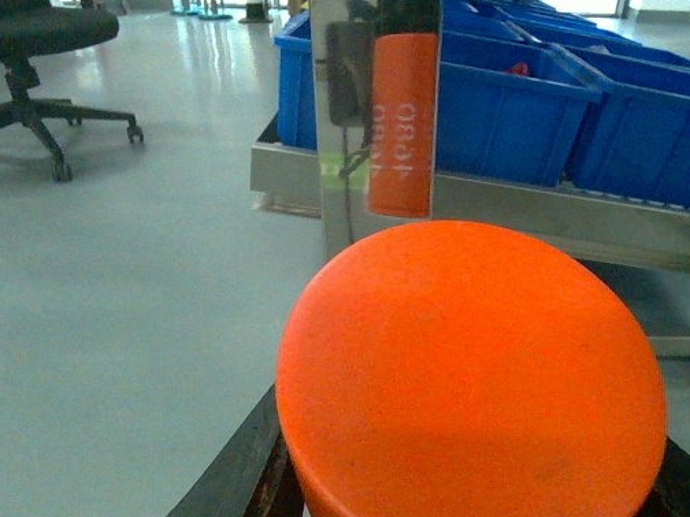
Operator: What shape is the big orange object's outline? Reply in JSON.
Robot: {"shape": "round"}
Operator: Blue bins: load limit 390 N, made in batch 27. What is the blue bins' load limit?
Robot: The blue bins' load limit is 390 N.
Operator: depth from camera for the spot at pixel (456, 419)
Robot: 6.2cm.
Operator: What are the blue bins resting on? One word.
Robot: Frame
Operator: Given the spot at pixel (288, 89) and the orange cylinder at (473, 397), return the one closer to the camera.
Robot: The orange cylinder at (473, 397).
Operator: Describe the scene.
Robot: A large, rounded orange object fills the foreground, with dark parts around its base. Behind it are a metal post and a row of blue bins on a metal frame. A black wheeled chair stands on the pale, shiny floor at the left.
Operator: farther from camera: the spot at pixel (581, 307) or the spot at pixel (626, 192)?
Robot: The spot at pixel (626, 192).
